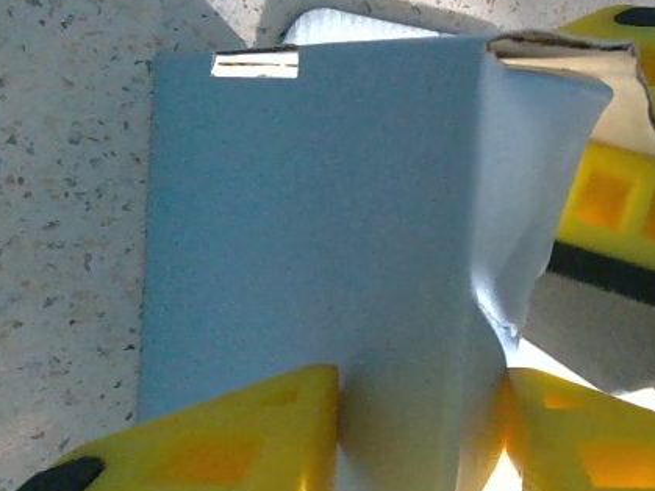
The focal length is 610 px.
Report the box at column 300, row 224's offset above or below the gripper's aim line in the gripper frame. 0.020 m up
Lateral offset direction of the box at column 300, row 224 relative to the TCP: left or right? left
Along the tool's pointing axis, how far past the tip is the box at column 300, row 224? 0.018 m
